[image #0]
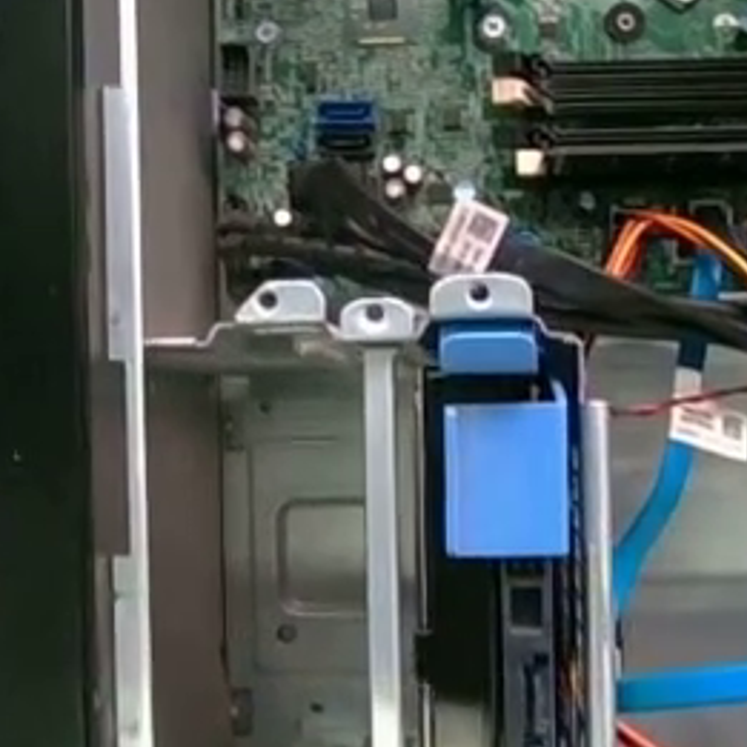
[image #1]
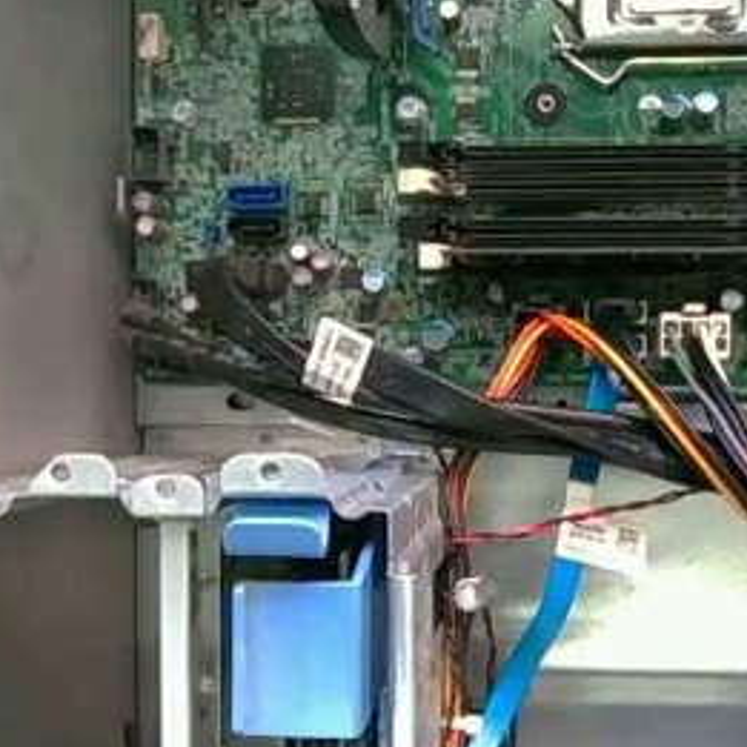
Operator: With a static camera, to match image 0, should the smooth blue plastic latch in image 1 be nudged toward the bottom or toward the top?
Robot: toward the top
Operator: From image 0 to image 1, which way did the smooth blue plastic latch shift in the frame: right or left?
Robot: left
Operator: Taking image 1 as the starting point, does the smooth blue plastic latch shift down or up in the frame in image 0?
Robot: up
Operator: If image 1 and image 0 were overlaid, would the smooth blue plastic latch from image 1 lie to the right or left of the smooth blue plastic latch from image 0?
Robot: left
